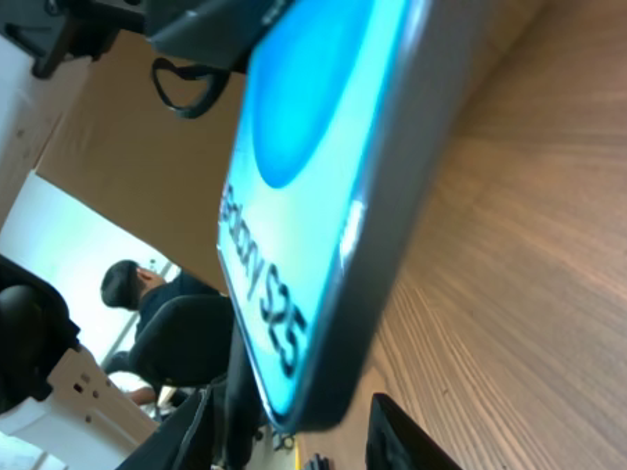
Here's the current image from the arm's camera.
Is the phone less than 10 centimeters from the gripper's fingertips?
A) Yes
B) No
A) Yes
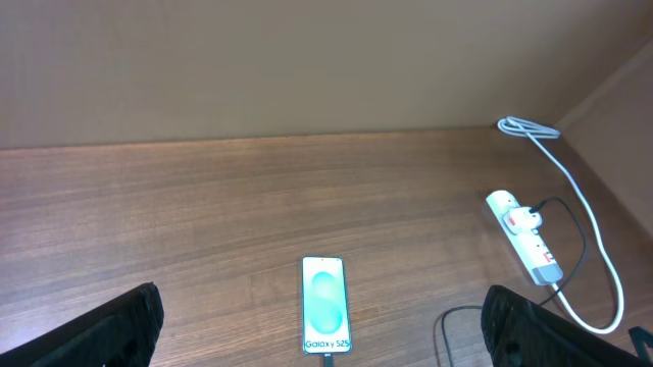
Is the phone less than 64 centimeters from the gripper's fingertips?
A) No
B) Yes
B) Yes
